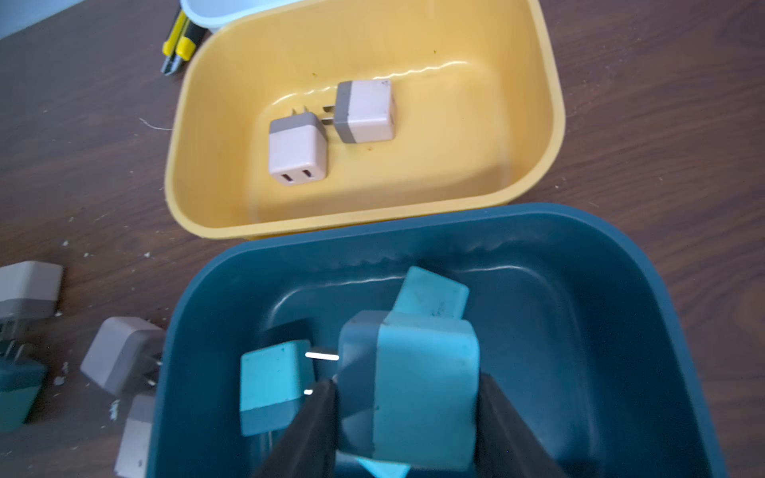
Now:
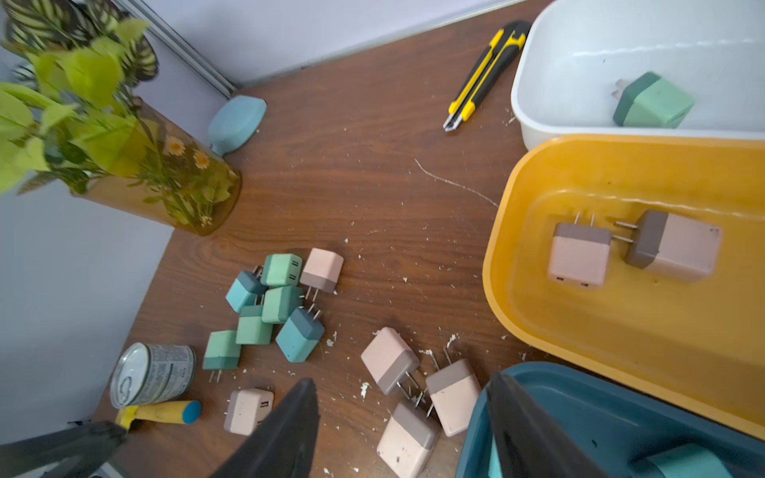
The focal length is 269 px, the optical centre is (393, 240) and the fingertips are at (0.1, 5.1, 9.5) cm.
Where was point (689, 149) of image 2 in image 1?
[331, 6]
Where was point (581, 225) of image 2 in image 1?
[290, 116]
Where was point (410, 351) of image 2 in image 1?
[153, 329]
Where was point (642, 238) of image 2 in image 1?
[337, 108]
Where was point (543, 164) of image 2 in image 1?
[233, 63]
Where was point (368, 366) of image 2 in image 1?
[91, 375]
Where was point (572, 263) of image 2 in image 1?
[287, 155]
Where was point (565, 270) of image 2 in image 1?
[282, 164]
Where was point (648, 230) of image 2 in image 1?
[339, 100]
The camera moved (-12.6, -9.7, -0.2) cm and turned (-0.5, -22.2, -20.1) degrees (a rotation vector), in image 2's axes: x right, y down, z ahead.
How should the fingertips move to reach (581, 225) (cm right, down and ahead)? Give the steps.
Same point in image 1: (290, 116)
Lens distortion: small
With the camera's turn undone = (290, 116) rotated by (0.5, 22.2, 20.1) degrees = (443, 109)
Shift in x = 443 - 581 = -138 px
Pixels from centre = 443 - 393 = 50 px
Depth = (focal length * move right - pixels from centre * move ahead) / shift = (269 * (-12.6) - 50 * (-0.2)) / (-138) = (-3389.4 - (-10)) / (-138) = -3379.4 / (-138) = 24.5 cm
Right of the camera = (x - centre x) * depth / focal length = (581 - 393) * 24.5 / 269 = 17.1 cm
Down from the camera = (y - centre y) * depth / focal length = (225 - 240) * 24.5 / 269 = -1.4 cm
Offset = (right, down, depth) - fingertips = (17.1, -1.4, 24.5) - (0.1, 5.1, 9.5) = (17.0, -6.5, 15.0) cm
Is that point where the fingertips would close? no
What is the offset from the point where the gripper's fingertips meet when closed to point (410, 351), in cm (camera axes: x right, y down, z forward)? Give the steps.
Same point in image 1: (153, 329)
Lens distortion: small
With the camera's turn undone = (153, 329) rotated by (0.5, 22.2, 20.1) degrees = (285, 254)
Shift in x = 285 - 410 = -125 px
Pixels from centre = 285 - 393 = -108 px
Depth = (focal length * move right - pixels from centre * move ahead) / shift = (269 * (-12.6) - (-108) * (-0.2)) / (-125) = (-3389.4 - 21.6) / (-125) = -3411 / (-125) = 27.3 cm
Right of the camera ~ 1.7 cm
Down from the camera ~ 10.5 cm
Offset = (right, down, depth) - fingertips = (1.7, 10.5, 27.3) - (0.1, 5.1, 9.5) = (1.6, 5.4, 17.8) cm
Is that point where the fingertips would close? no
